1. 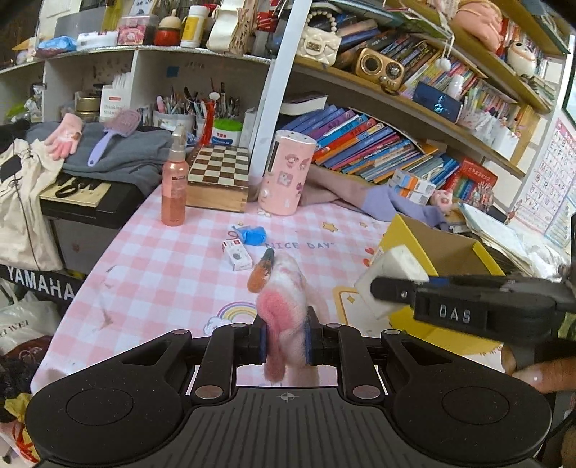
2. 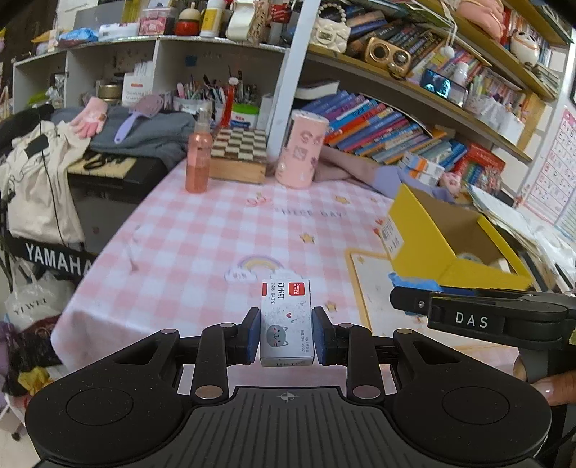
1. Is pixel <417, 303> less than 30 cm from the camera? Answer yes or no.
yes
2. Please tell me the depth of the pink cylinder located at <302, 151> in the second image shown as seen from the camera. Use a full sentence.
Looking through the camera, the pink cylinder located at <302, 151> in the second image shown is about 54.3 cm away.
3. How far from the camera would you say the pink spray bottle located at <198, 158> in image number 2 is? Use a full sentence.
In camera coordinates, the pink spray bottle located at <198, 158> in image number 2 has a depth of 43.9 cm.
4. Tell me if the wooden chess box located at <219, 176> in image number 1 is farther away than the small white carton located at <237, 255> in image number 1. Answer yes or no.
yes
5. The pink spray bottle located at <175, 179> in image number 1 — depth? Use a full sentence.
The range from the camera to the pink spray bottle located at <175, 179> in image number 1 is 38.9 cm.
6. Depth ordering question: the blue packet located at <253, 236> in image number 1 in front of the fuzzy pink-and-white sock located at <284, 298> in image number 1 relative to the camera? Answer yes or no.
no
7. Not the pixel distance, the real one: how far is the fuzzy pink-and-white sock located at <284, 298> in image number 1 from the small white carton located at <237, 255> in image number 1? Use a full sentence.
The fuzzy pink-and-white sock located at <284, 298> in image number 1 and the small white carton located at <237, 255> in image number 1 are 30.1 cm apart.
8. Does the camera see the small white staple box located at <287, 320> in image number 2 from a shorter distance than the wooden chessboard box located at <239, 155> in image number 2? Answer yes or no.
yes
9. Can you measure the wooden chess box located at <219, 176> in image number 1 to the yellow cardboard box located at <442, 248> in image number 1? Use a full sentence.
As the crow flies, the wooden chess box located at <219, 176> in image number 1 to the yellow cardboard box located at <442, 248> in image number 1 is 48.7 cm.
